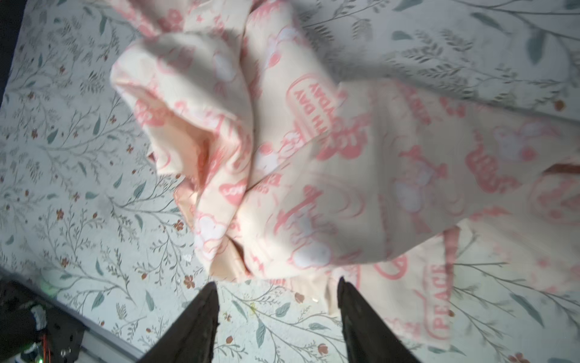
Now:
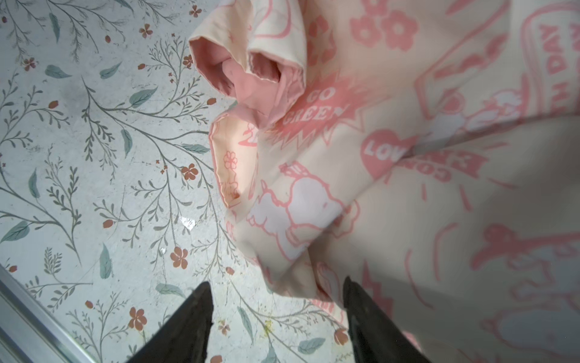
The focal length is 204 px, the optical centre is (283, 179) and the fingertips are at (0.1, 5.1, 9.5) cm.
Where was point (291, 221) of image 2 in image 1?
[203, 240]
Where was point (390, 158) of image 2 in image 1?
[238, 192]
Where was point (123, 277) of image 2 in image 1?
[162, 306]
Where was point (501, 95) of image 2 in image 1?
[287, 135]
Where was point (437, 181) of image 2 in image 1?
[263, 194]
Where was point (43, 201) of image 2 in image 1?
[106, 276]
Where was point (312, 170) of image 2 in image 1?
[204, 212]
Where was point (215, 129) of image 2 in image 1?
[177, 196]
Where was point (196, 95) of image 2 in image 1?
[168, 176]
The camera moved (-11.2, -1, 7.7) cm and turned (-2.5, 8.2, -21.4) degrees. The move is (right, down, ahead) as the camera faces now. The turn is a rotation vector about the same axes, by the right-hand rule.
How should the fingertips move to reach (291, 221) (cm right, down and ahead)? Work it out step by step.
In image 1: (203, 240)
Lens distortion: small
Corrected for the turn = (203, 240) rotated by (2.5, -8.2, 21.4) degrees = (152, 194)
Shift in x = 152 - 291 = -139 px
Pixels from centre = 152 - 283 = -131 px
Depth = (focal length * move right - pixels from centre * move ahead) / shift = (204 * (-11.2) - (-131) * 7.7) / (-139) = (-2284.8 - (-1008.7)) / (-139) = -1276.1 / (-139) = 9.2 cm
Right of the camera = (x - centre x) * depth / focal length = (291 - 283) * 9.2 / 204 = 0.4 cm
Down from the camera = (y - centre y) * depth / focal length = (221 - 179) * 9.2 / 204 = 1.9 cm
From the fingertips = (right, down, depth) - fingertips = (0.4, 1.9, 9.2) - (0.1, 5.1, 9.5) = (0.3, -3.2, -0.3) cm
If I closed now, would that point be between the fingertips? no
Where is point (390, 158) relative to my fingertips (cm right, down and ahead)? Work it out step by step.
In image 1: (238, 192)
Lens distortion: small
Corrected for the turn = (238, 192) rotated by (2.5, -8.2, 21.4) degrees = (207, 160)
Shift in x = 207 - 390 = -183 px
Pixels from centre = 207 - 283 = -76 px
Depth = (focal length * move right - pixels from centre * move ahead) / shift = (204 * (-11.2) - (-76) * 7.7) / (-183) = (-2284.8 - (-585.2)) / (-183) = -1699.6 / (-183) = 9.3 cm
Right of the camera = (x - centre x) * depth / focal length = (390 - 283) * 9.3 / 204 = 4.9 cm
Down from the camera = (y - centre y) * depth / focal length = (158 - 179) * 9.3 / 204 = -1.0 cm
From the fingertips = (right, down, depth) - fingertips = (4.9, -1.0, 9.3) - (0.1, 5.1, 9.5) = (4.8, -6.1, -0.2) cm
If I closed now, would that point be between the fingertips? no
